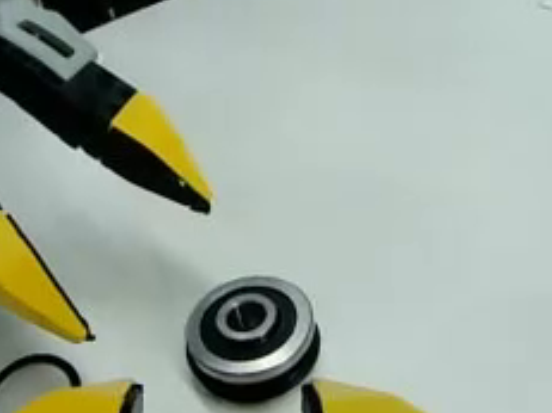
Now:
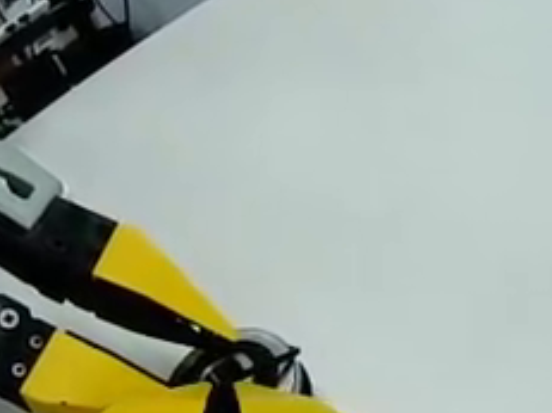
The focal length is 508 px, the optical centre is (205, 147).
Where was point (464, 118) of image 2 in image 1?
[499, 139]
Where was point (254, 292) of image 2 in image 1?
[276, 248]
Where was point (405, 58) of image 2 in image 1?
[454, 68]
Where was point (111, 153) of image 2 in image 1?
[154, 87]
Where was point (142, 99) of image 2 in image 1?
[192, 41]
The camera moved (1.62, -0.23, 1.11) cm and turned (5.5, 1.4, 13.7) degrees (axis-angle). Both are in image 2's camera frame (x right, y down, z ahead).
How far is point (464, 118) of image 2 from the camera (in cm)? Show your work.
Match in image 1: (499, 139)
Lens distortion: too large to triangulate
Estimated depth ≈ 21.4 cm
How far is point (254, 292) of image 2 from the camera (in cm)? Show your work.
Match in image 1: (276, 248)
Lens distortion: small
Without the rotation = (276, 248) rotated by (-5.5, -1.4, -13.7) degrees = (293, 280)
Shift in x = 293 - 254 = 39 px
Pixels from centre = 293 - 205 = 88 px
Depth = (focal length * move right - pixels from centre * move ahead) / shift = (508 * 1.62 - 88 * 1.11) / 39 = (822.96 - 97.68) / 39 = 725.28 / 39 = 18.6 cm
